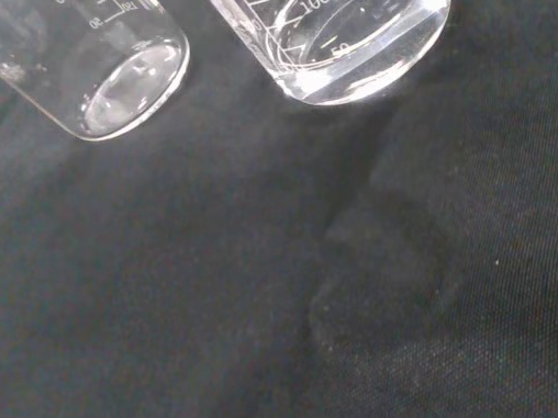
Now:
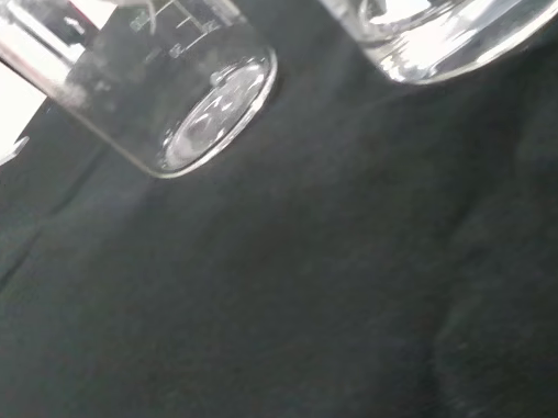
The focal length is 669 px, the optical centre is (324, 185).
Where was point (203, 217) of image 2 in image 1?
[128, 185]
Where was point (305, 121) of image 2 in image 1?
[216, 114]
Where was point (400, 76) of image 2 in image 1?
[292, 94]
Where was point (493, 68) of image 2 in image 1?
[360, 107]
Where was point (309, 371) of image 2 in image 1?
[224, 318]
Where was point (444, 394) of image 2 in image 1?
[313, 337]
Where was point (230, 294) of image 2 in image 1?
[158, 255]
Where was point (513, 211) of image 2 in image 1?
[364, 221]
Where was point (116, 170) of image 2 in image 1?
[31, 121]
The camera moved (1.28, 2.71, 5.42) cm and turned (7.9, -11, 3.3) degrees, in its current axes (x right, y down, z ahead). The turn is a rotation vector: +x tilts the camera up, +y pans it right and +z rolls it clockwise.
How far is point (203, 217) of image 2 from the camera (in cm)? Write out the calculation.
Same point in image 1: (128, 185)
Lens distortion: small
Corrected for the turn = (128, 185) rotated by (-7.9, 11, -3.3) degrees = (263, 284)
Disparity in y = 284 - 217 = 67 px
Pixels from centre = 284 - 185 = 99 px
Depth = (focal length · move down - pixels from centre · move ahead) / disparity = (669 · 2.71 - 99 · 5.42) / 67 = (1812.99 - 536.58) / 67 = 1276.41 / 67 = 19.1 cm
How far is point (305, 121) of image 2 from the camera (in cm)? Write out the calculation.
Same point in image 1: (216, 114)
Lens distortion: small
Corrected for the turn = (216, 114) rotated by (-7.9, 11, -3.3) degrees = (345, 210)
Disparity in y = 210 - 121 = 89 px
Pixels from centre = 210 - 185 = 25 px
Depth = (focal length · move down - pixels from centre · move ahead) / disparity = (669 · 2.71 - 25 · 5.42) / 89 = (1812.99 - 135.5) / 89 = 1677.49 / 89 = 18.8 cm
